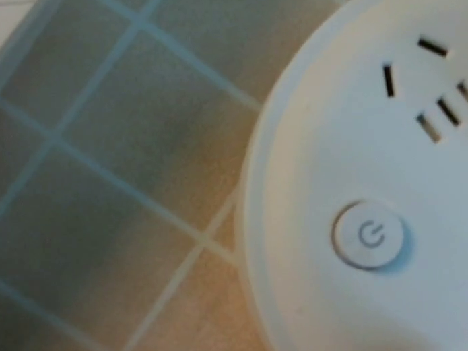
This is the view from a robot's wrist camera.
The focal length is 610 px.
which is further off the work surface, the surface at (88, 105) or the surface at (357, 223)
The surface at (357, 223)
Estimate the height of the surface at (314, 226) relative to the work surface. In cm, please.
About 3.0 centimetres
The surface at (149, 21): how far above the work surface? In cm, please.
About 0.0 centimetres
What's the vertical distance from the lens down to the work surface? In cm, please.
About 16.3 centimetres
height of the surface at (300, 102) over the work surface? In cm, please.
About 2.8 centimetres
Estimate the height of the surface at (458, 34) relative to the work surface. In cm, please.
About 3.0 centimetres
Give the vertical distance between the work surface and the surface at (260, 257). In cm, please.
About 2.7 centimetres
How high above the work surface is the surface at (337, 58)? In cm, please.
About 2.8 centimetres
